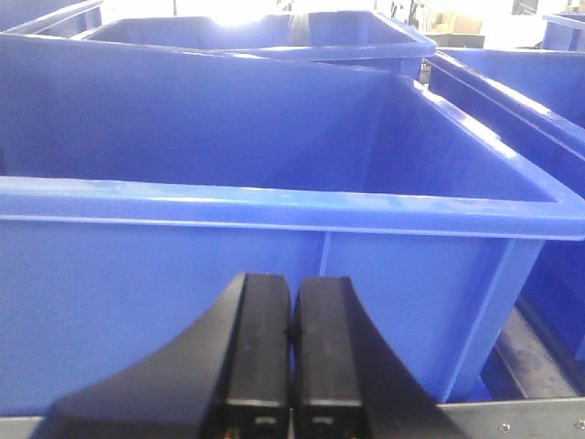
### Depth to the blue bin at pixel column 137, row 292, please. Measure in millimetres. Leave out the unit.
253

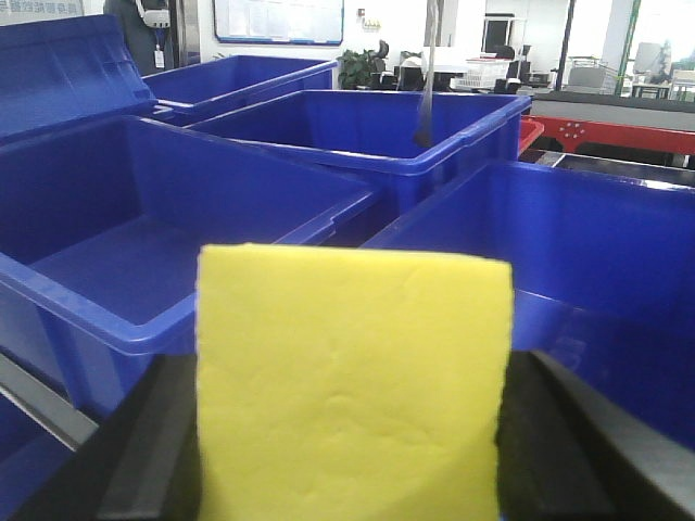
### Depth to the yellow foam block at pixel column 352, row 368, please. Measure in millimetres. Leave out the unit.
90

